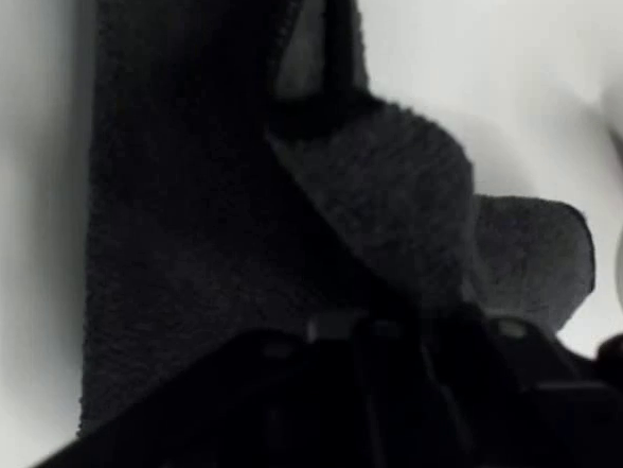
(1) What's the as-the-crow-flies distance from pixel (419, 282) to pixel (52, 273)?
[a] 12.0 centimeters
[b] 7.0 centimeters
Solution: [a]
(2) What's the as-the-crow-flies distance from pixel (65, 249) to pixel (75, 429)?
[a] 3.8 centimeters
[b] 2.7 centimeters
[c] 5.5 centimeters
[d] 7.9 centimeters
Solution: [c]
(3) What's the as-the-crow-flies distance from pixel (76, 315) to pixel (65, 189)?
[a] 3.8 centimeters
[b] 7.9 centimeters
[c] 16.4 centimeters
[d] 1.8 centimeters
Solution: [a]
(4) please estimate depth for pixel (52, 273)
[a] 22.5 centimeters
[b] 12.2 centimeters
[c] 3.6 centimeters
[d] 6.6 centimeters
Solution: [a]
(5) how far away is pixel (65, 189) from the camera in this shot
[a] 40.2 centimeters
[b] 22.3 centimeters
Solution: [b]
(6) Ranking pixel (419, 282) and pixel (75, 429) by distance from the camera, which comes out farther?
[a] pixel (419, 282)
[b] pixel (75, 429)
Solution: [b]
